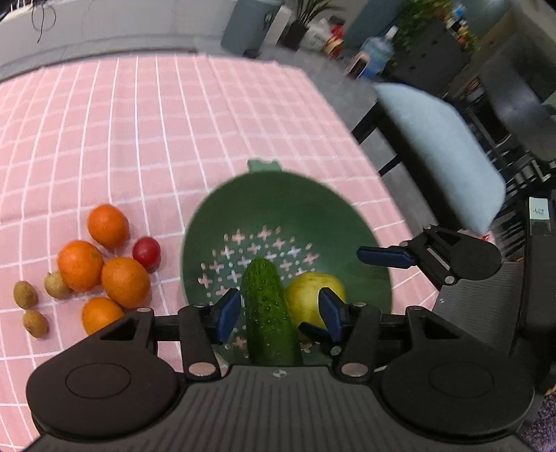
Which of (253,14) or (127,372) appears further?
(253,14)

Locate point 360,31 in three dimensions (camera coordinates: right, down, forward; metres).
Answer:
(0.740, -1.837, 1.778)

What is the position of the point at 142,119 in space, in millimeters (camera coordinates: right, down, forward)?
(-191, -155, 298)

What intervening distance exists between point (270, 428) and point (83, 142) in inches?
14.01

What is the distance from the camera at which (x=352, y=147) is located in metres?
0.463

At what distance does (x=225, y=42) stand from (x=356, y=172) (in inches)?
53.75

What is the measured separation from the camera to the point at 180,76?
0.368m

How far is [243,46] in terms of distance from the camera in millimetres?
1203

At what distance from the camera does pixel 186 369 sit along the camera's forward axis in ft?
0.187

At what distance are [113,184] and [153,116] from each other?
126mm

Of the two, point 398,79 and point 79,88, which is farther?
point 398,79

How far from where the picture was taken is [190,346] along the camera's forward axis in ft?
0.224

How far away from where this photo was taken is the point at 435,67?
2.033 m

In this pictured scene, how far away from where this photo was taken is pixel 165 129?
1.001 feet

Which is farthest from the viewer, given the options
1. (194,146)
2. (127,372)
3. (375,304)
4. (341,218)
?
(194,146)

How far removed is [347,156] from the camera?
1.441ft

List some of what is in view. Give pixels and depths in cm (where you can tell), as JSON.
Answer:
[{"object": "pink checked tablecloth", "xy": [156, 121], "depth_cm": 30.5}, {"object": "cucumber", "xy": [269, 313], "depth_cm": 18.1}, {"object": "pale blue cushion", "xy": [441, 149], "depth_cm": 47.4}, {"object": "green colander", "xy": [312, 209], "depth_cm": 27.6}, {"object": "yellow-green apple", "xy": [312, 295]}]

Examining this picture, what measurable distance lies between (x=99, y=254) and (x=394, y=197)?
1222 millimetres
